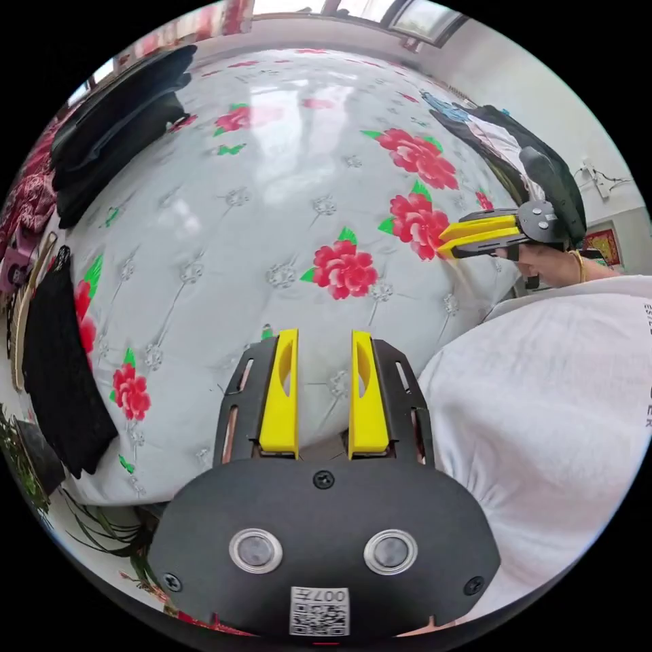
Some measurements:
Is the distance from the camera to the surface at (308, 381) smaller than the distance from the camera to the surface at (437, 180)?
yes
Tell me the distance between the camera and the surface at (316, 409). Use millimetres. No need to be exact. Reply in plain English.
Depth: 236 mm.
camera to the surface at (343, 366) distance pls
Use millimetres. No need to be exact. Reply in plain English.
About 245 mm.
distance the surface at (336, 343) and the surface at (316, 409)
Use millimetres. No need to be exact. Reply in plain English.
approx 91 mm
Please tell me the depth of the surface at (336, 343) as seen from the camera. Use millimetres. No need to be exact. Reply in plain English.
Somewhere near 246 mm.
Please tell me the depth of the surface at (279, 310) as seen from the camera. Use millimetres. No need to be exact. Reply in plain English.
237 mm from the camera.
Please tell me the depth of the surface at (384, 318) as seen from the camera. Use millimetres. No need to be exact. Reply in plain English.
It's roughly 259 mm from the lens.
